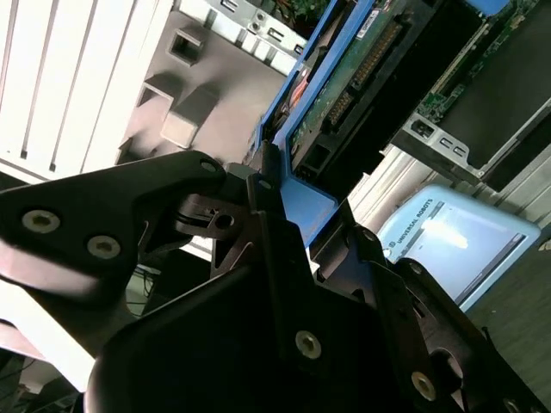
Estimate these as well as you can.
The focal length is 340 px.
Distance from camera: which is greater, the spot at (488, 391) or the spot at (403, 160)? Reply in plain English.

Of the spot at (488, 391) and the spot at (403, 160), the more remote from the camera is the spot at (403, 160).

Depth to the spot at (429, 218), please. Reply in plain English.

From the viewpoint of this photo, the spot at (429, 218) is 47.9 centimeters away.

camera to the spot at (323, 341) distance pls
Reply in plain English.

Looking through the camera, the spot at (323, 341) is about 6.9 centimeters away.

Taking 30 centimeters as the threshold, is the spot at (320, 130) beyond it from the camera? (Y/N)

N.

